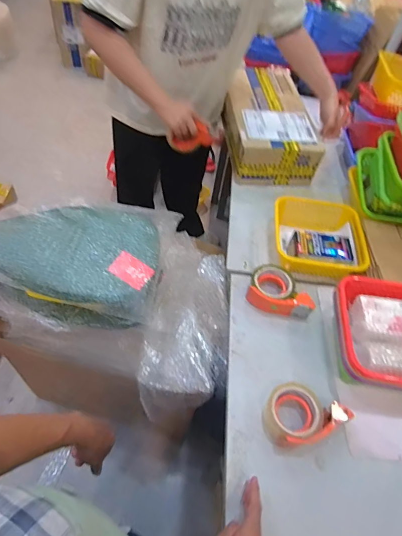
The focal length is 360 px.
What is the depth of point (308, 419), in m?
0.643
